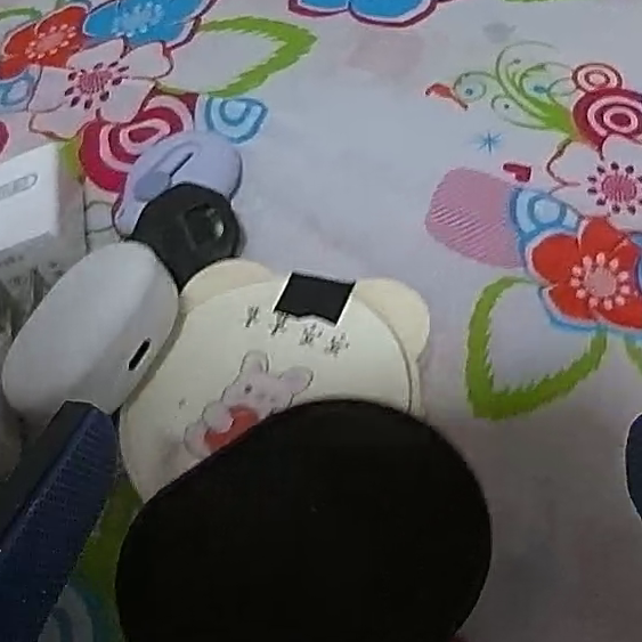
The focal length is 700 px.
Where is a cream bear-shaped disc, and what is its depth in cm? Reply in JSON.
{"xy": [238, 358], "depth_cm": 16.7}
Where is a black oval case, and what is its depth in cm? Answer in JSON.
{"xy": [321, 554], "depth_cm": 11.1}
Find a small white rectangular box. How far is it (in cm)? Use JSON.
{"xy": [17, 209], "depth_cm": 19.4}
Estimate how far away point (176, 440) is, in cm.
15.4
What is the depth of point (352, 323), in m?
0.169
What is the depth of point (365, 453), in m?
0.121
